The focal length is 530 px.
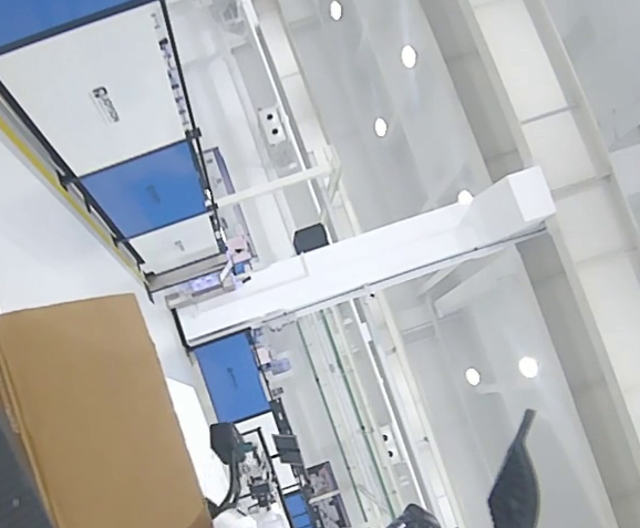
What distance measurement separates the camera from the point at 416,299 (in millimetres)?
7523

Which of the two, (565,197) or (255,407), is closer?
(565,197)

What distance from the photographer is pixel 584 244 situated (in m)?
5.306

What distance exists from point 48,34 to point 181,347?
421.5cm

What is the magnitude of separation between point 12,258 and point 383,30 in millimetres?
5431

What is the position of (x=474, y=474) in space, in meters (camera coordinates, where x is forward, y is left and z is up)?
(6.859, -2.082, -2.767)

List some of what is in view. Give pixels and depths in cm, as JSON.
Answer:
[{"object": "white panel", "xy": [96, 83], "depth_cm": 320.1}]

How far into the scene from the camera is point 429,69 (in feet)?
21.426

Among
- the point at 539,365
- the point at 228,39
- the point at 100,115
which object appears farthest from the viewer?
the point at 228,39

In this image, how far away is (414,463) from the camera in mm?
6941

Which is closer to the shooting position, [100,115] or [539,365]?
[100,115]

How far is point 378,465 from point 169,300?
354.7cm

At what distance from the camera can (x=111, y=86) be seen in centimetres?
327.1

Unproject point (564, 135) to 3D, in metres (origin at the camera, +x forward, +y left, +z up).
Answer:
(5.437, -2.220, 1.140)

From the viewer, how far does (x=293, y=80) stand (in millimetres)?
7980

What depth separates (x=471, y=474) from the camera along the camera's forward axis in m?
6.874

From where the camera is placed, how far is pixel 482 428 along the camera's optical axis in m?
6.824

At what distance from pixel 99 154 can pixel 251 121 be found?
141.42 inches
